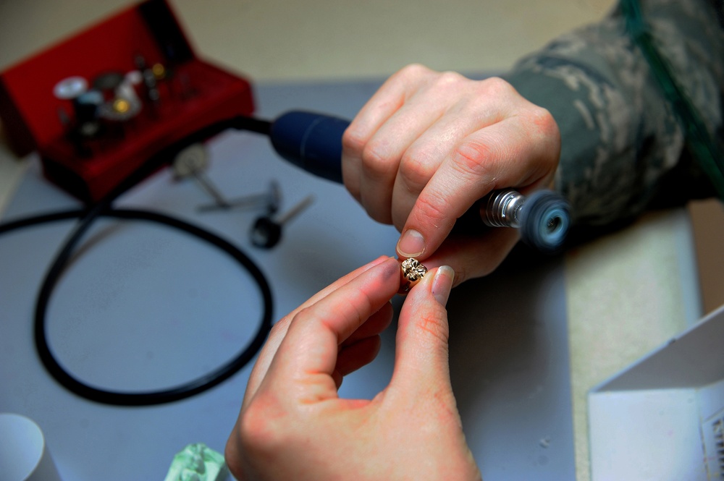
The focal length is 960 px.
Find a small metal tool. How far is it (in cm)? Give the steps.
Pixel: (252, 201)
Endpoints: (198, 209), (281, 196)
Apparent span = sqrt((281 - 198)^2 + (209 - 196)^2) = 84 px
Actual span ≈ 4.3 cm
Distance = focal length * actual span / apparent span = 960 * 4.3 / 84 = 49.1 cm
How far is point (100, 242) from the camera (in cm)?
47.4
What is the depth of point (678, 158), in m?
0.460
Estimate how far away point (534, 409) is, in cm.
38.8
